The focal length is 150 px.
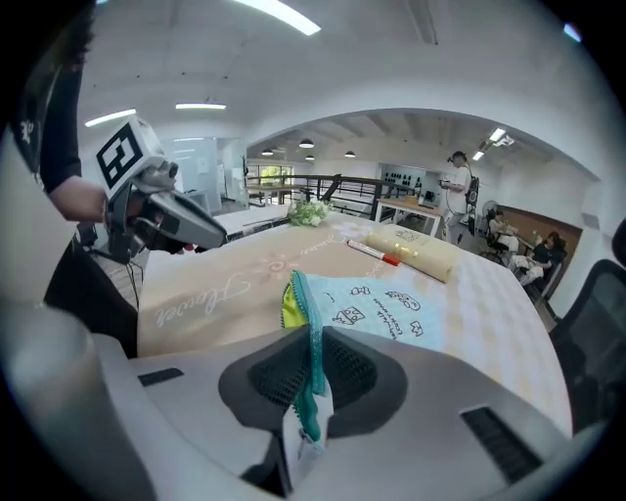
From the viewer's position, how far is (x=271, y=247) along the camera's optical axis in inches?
14.78

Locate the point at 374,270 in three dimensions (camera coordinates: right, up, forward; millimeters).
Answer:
(122, -36, 300)

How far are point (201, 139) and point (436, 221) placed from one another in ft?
20.110

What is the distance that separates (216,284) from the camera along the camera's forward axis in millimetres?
233

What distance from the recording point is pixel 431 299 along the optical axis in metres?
0.219

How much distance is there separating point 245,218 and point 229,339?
1.898 ft

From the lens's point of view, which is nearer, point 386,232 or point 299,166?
point 386,232

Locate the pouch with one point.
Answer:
[377, 312]

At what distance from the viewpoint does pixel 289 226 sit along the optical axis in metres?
0.531

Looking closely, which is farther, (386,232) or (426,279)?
(386,232)

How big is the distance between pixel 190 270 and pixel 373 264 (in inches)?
15.82

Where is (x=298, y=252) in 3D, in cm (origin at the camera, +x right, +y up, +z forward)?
(-4.2, 0.1, 35.3)

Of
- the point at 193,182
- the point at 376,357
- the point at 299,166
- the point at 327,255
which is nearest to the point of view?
the point at 376,357

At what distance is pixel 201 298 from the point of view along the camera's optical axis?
7.76 inches

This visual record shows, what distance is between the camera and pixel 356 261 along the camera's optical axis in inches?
12.99

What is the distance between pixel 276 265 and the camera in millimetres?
298

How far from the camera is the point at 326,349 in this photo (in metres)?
0.094

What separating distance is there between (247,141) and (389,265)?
569.6cm
